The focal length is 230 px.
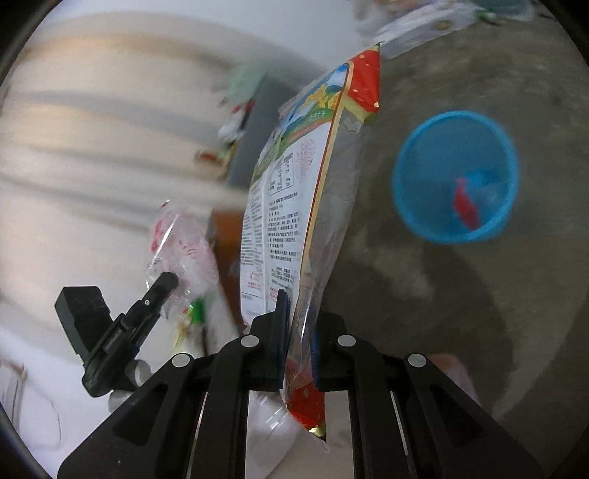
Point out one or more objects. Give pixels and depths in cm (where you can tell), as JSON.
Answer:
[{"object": "big printed snack bag", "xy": [295, 206], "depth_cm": 11.3}, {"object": "blue basket", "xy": [401, 177]}]

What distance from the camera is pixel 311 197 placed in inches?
3.91

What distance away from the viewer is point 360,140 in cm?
9.4

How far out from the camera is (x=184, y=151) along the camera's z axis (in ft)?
3.499

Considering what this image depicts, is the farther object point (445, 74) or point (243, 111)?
point (243, 111)

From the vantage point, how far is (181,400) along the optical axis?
51 mm

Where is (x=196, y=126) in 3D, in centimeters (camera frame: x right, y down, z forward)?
(-56.5, -63.7, 102.9)

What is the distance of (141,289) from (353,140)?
1.357m

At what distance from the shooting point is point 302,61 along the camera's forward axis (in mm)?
787

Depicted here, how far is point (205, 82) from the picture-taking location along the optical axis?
942mm

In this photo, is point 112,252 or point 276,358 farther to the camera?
point 112,252

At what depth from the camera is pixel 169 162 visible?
3.456 ft

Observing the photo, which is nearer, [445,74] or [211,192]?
[445,74]

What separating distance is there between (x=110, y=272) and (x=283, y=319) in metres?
1.352

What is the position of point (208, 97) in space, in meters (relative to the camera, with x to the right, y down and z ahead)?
(-0.503, -0.799, 0.983)

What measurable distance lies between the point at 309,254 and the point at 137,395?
89 millimetres

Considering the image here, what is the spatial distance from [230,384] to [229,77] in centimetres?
120.4

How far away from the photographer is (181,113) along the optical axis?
0.958 metres
